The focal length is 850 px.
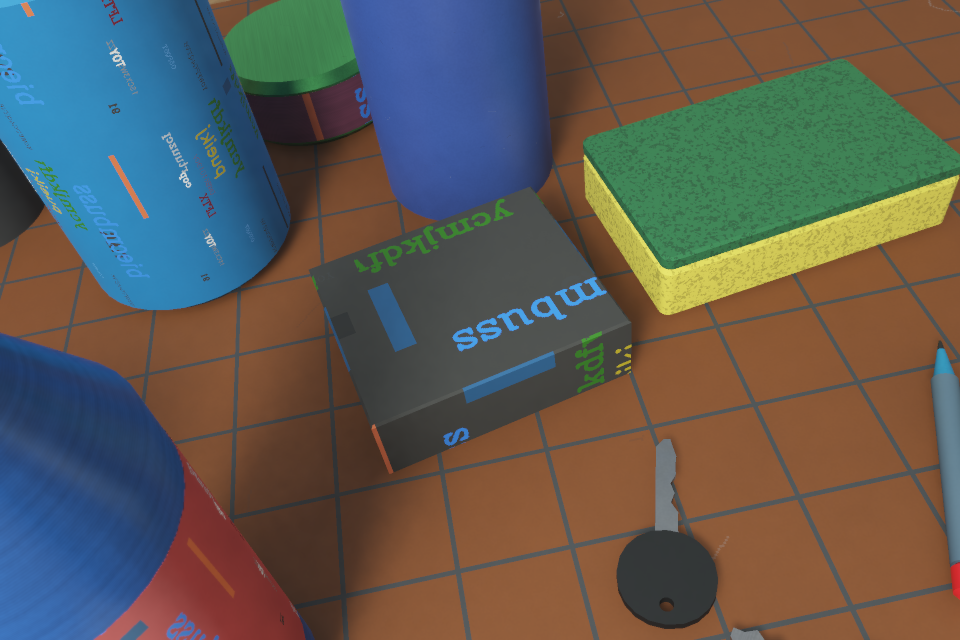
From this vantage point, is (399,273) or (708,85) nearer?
(399,273)

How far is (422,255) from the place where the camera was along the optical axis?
0.299 meters

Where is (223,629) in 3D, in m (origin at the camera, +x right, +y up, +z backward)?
(-0.053, -0.064, -0.176)

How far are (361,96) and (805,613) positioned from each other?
0.278 meters

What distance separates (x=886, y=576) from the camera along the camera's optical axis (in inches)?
9.13

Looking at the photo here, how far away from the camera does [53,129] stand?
0.264 m

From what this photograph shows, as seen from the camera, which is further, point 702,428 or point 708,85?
point 708,85

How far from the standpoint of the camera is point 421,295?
0.286 m

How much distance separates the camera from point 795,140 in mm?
309

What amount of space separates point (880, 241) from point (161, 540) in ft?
0.867

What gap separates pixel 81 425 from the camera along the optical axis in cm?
14.0

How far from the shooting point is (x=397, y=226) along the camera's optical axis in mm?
352

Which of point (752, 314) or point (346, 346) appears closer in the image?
point (346, 346)

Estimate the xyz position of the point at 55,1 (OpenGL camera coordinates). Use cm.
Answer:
(-11.9, 8.9, -23.7)

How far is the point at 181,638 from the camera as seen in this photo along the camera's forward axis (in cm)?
16.4

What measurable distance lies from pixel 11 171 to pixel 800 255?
0.329m

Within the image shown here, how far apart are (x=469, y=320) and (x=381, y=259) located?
0.045m
